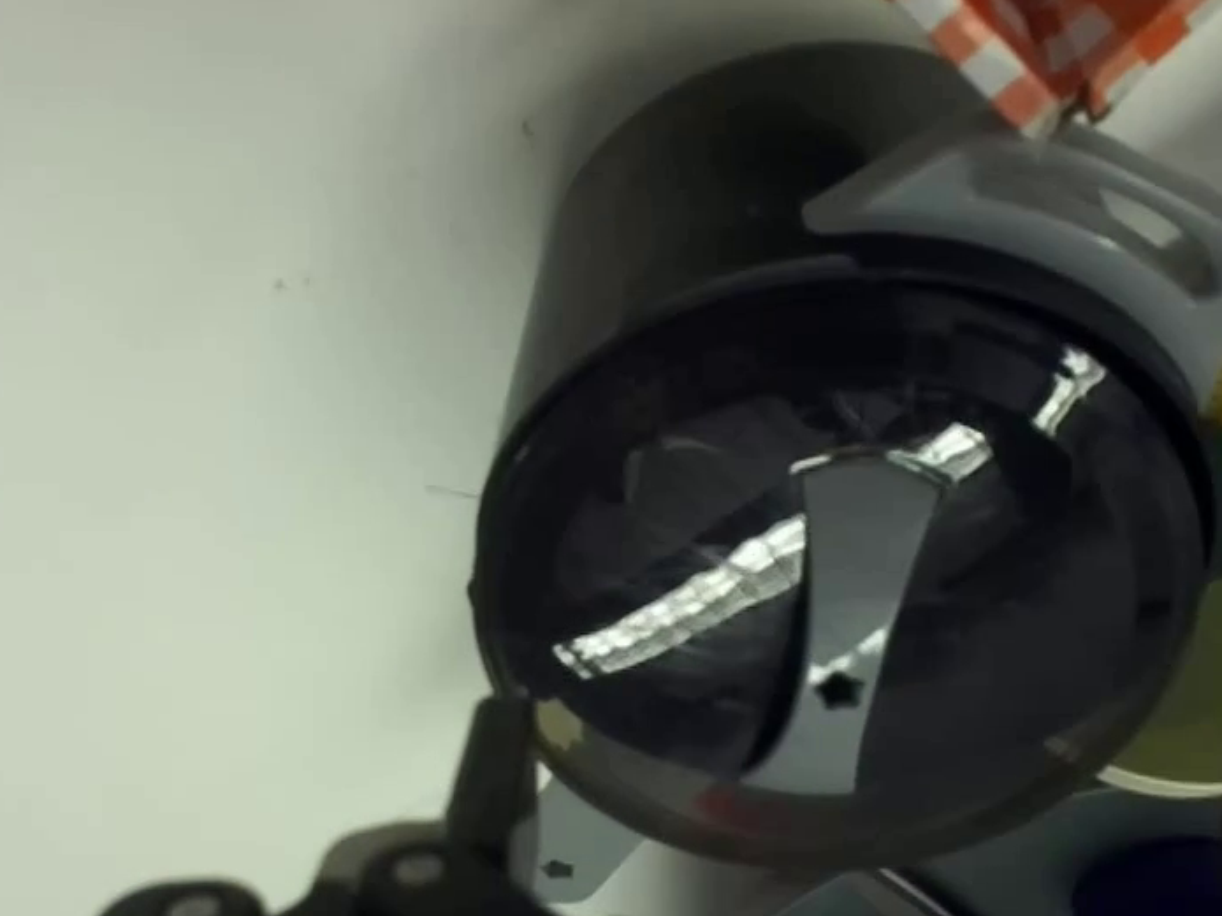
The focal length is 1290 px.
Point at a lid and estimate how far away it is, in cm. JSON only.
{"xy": [844, 552], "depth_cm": 17.9}
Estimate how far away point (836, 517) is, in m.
0.18
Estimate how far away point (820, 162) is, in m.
0.18
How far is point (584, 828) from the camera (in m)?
0.28
